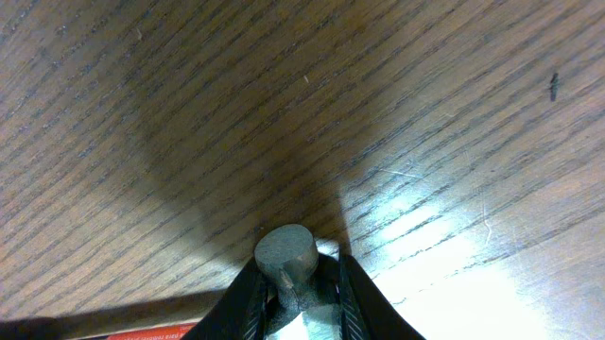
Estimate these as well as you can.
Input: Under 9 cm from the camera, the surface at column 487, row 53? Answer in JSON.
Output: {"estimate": true}
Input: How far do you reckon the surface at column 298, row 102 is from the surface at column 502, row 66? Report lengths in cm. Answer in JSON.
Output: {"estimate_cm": 4.9}
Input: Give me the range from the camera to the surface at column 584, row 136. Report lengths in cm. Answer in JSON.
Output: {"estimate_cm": 7.8}
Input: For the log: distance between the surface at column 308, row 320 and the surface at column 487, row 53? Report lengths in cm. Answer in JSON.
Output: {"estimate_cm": 8.1}
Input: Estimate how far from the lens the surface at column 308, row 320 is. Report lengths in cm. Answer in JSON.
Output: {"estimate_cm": 8.4}
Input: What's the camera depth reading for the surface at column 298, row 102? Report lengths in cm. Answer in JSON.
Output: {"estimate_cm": 7.6}
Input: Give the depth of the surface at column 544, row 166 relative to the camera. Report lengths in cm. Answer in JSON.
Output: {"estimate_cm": 8.1}
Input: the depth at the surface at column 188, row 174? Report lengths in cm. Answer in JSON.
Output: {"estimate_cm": 8.5}
